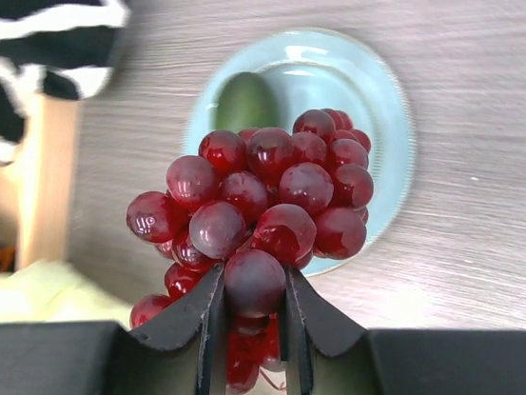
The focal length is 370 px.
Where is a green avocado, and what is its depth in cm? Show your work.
Pixel: (247, 104)
Edges: (218, 105), (274, 97)
Span in pixels = sqrt((274 - 218)**2 + (105 - 97)**2) = 57 px
True span ~ 4.8 cm
Depth = focal length * true span / span in pixels = 370 * 4.8 / 57 = 31.2 cm
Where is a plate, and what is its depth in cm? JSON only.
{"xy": [313, 67], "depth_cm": 32.4}
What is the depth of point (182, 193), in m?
0.140
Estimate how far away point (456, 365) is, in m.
0.032
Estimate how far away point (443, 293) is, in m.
0.296
